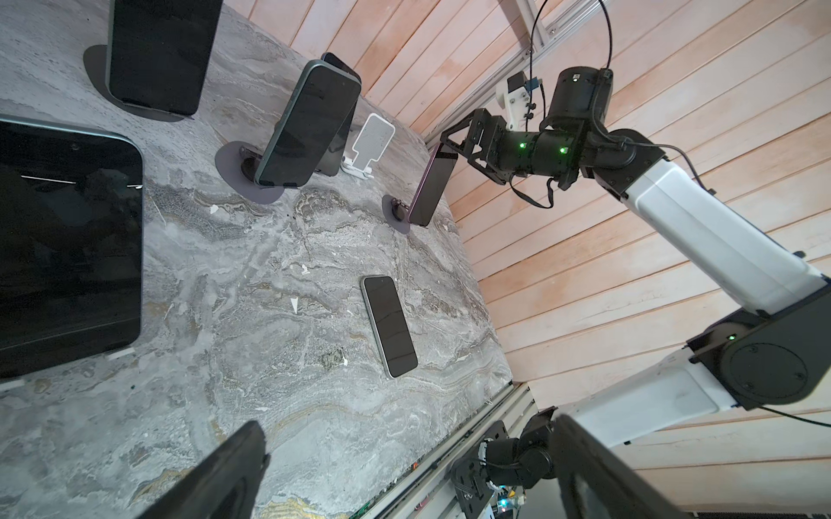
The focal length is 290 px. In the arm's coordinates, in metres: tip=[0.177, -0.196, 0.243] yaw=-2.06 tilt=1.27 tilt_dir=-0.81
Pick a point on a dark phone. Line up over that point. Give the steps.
Dark phone: pixel (327, 91)
Where the gripper would land: (184, 483)
Gap right in the image ≈ -0.038 m, ignoring height (the point only appears right of the landing spot because of the viewpoint)
Gap up in the image ≈ 0.292 m
Image right, in the arm's axes = (cos(yaw), sin(yaw)) = (cos(-2.06), sin(-2.06)) = (-0.470, -0.883)
Image up, in the arm's axes = (-sin(yaw), cos(yaw)) = (0.883, -0.470)
Move = gap right · image right + gap up · image up = -0.038 · (-0.470, -0.883) + 0.292 · (0.883, -0.470) = (0.276, -0.104) m
Goal = tip + move = (0.177, -0.196) + (0.276, -0.104) = (0.453, -0.300) m
Length of the move = √(0.276² + (-0.104)²) = 0.295 m
Lined up to begin with (within 0.02 m)? 0.295 ≥ 0.02, so no
